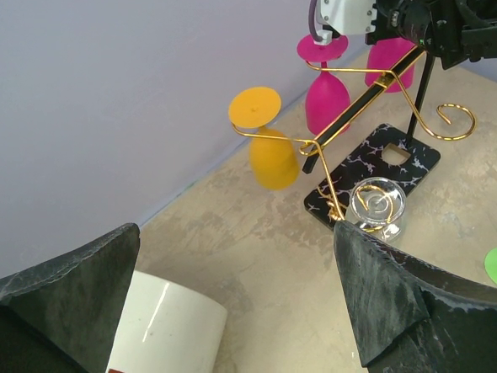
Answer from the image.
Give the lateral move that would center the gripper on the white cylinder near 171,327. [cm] left 8.9
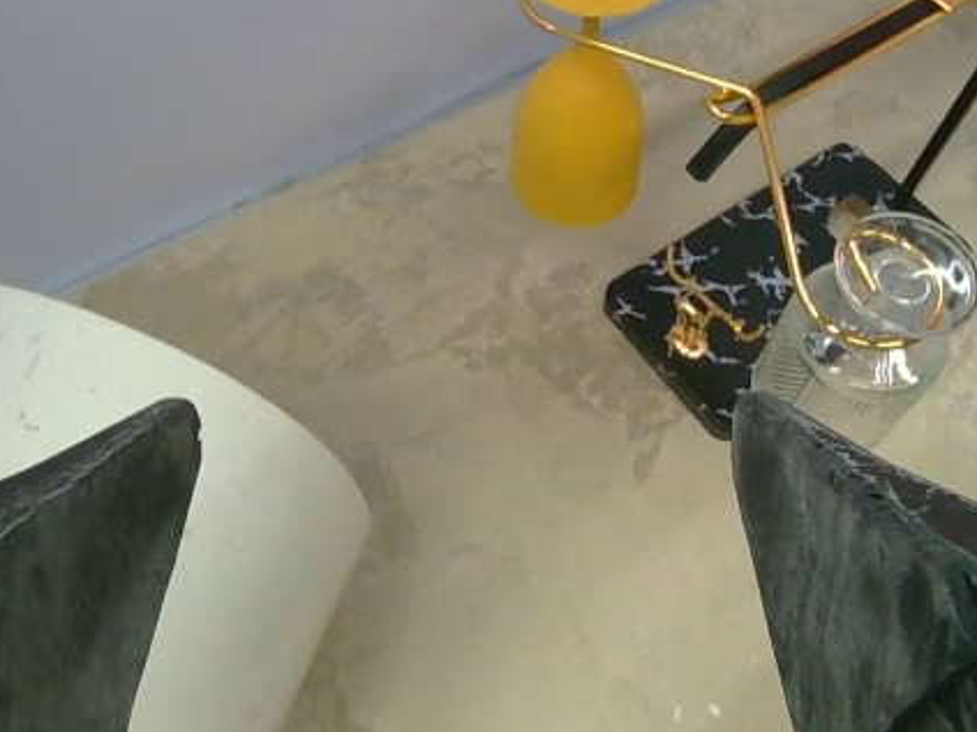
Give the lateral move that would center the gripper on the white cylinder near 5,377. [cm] left 18.5
